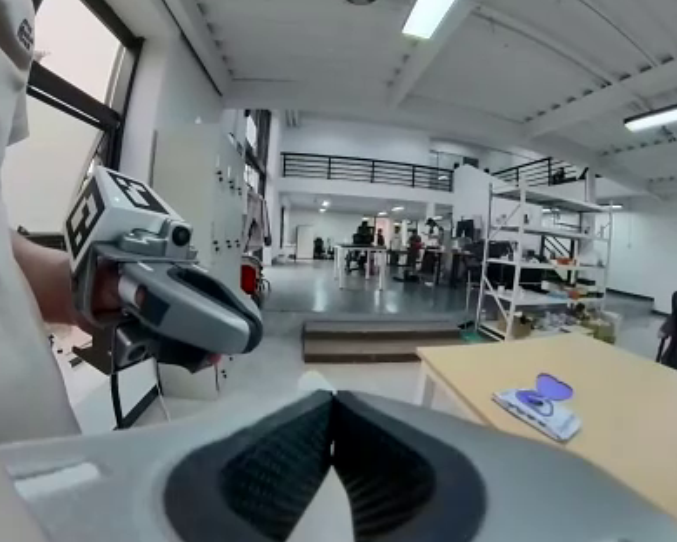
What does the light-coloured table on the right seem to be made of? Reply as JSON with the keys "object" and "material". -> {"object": "table", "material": "wood"}
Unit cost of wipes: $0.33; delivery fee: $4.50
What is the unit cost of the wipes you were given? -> The unit cost of the wipes is $0.33.
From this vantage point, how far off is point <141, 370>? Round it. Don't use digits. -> one hundred forty-seven centimetres
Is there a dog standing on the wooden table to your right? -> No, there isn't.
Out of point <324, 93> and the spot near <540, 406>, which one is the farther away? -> point <324, 93>
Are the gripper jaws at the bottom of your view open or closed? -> Closed, or nearly so.
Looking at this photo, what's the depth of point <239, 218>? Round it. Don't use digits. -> two hundred twenty-seven centimetres
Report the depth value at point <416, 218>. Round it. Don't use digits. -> five hundred forty-six centimetres
